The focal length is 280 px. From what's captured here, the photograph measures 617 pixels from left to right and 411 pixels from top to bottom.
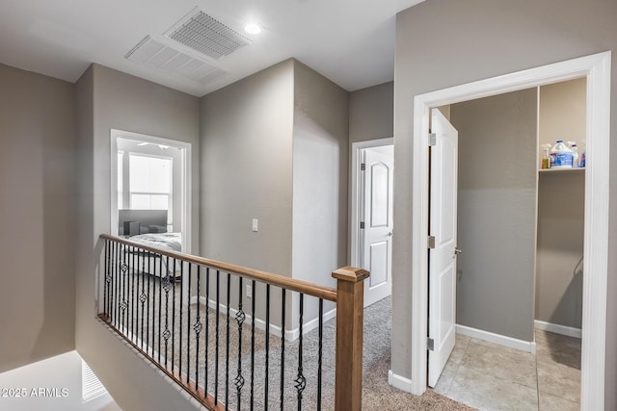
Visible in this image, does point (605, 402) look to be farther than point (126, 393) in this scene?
No

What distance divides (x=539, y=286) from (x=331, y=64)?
3104 millimetres

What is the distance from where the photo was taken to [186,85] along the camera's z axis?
3.39 meters

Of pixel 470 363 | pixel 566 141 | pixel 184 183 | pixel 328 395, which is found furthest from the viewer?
pixel 184 183

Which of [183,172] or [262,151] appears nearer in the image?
[262,151]

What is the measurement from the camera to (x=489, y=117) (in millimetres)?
2715

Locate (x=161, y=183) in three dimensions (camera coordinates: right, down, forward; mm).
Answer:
(-2004, -302, 3873)

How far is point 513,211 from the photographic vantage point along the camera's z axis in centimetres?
260

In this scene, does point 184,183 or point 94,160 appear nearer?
point 94,160

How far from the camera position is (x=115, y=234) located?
10.00 ft

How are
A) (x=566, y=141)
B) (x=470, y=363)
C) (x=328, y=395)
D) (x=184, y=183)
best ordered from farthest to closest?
1. (x=184, y=183)
2. (x=566, y=141)
3. (x=470, y=363)
4. (x=328, y=395)

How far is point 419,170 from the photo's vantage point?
1.91 meters

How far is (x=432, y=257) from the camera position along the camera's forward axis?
1973mm

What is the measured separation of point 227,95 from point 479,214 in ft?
9.98

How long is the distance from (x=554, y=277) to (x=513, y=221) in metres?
0.86

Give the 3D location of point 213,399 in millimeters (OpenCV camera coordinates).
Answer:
(-590, 1209, 1764)

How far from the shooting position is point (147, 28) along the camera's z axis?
2.29 m

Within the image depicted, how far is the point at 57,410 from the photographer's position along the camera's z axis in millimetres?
3135

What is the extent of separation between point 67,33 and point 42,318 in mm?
2912

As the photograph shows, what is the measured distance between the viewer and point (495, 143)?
2.70 m

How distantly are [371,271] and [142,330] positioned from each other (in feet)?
8.46

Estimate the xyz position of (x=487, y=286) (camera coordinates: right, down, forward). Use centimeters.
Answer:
(171, 78, 272)

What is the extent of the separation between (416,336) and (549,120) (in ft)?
8.50
